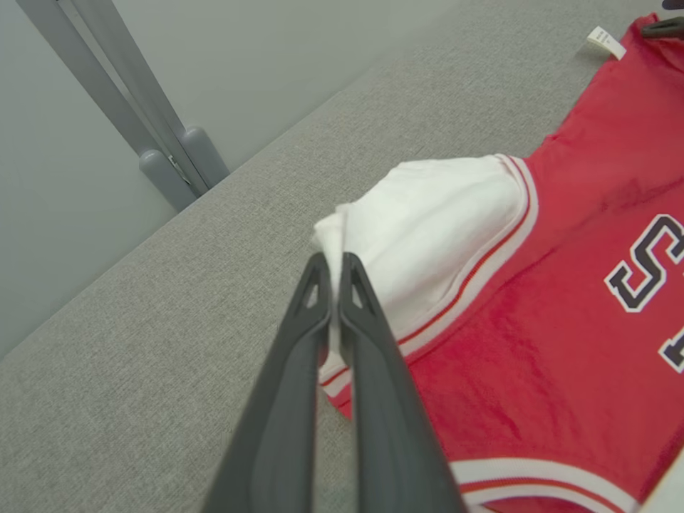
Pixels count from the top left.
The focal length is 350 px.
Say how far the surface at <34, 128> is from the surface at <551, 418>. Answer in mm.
538 mm
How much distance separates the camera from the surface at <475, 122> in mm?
274 mm
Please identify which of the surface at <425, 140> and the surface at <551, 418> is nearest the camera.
the surface at <551, 418>
